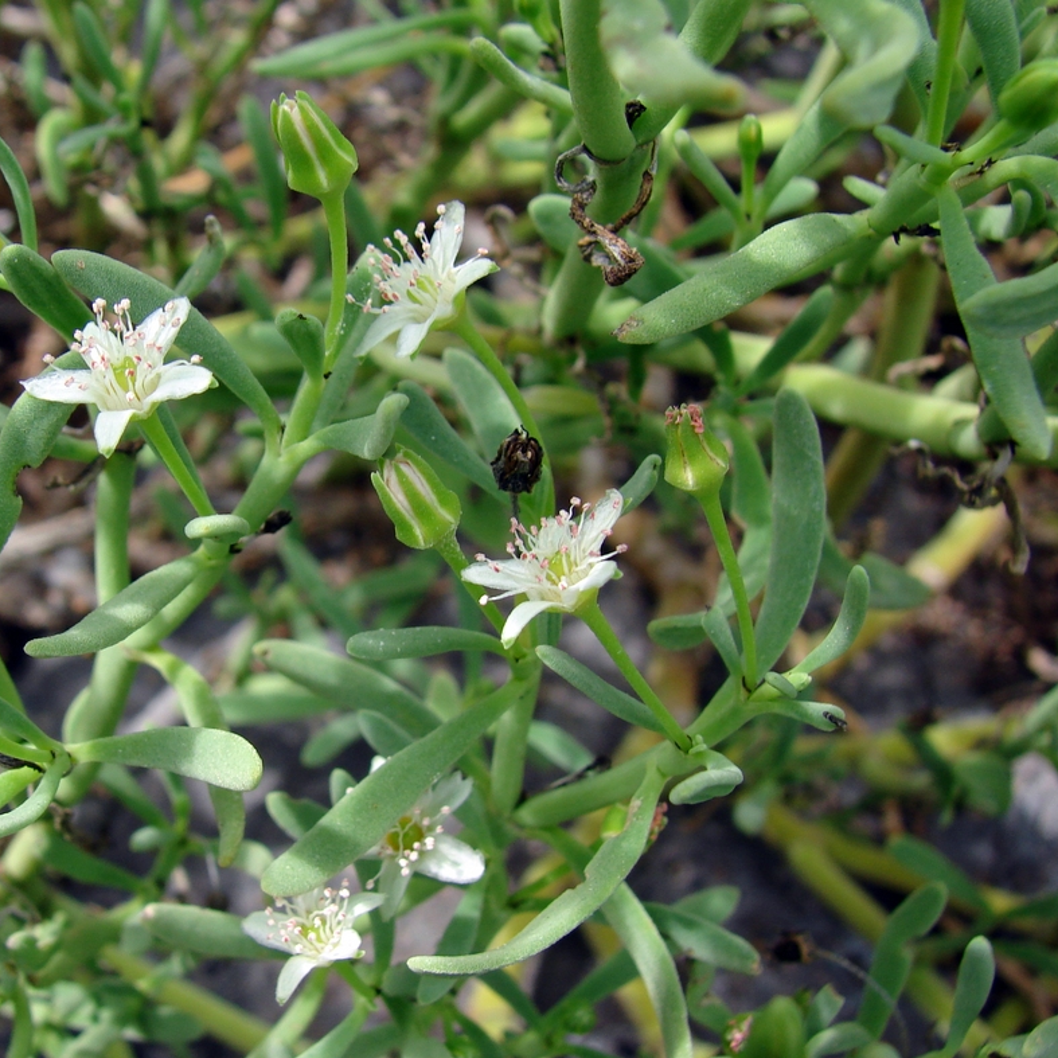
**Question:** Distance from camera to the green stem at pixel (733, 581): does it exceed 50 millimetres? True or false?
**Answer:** True.

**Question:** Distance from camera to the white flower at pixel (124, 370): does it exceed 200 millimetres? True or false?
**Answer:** False.

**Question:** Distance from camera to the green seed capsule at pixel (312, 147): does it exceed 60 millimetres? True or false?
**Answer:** True.

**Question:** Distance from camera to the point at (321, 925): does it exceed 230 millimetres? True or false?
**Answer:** False.

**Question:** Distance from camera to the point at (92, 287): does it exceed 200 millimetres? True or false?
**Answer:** False.

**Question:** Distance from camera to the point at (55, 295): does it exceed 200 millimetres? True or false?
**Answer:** False.

